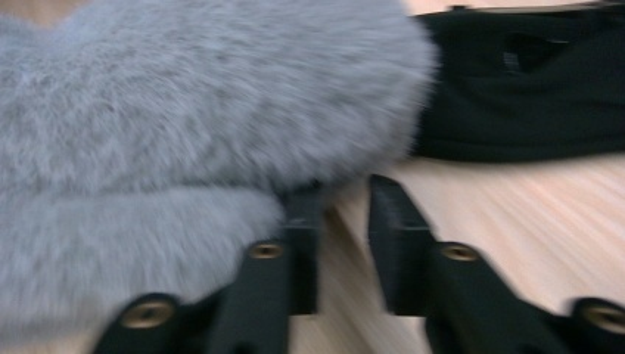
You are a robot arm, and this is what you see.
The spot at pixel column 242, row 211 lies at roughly eight centimetres from the camera.
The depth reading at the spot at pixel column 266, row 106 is nine centimetres.
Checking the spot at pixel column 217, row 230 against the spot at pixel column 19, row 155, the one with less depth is the spot at pixel column 217, row 230.
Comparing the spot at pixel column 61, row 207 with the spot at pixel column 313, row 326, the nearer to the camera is the spot at pixel column 61, row 207.
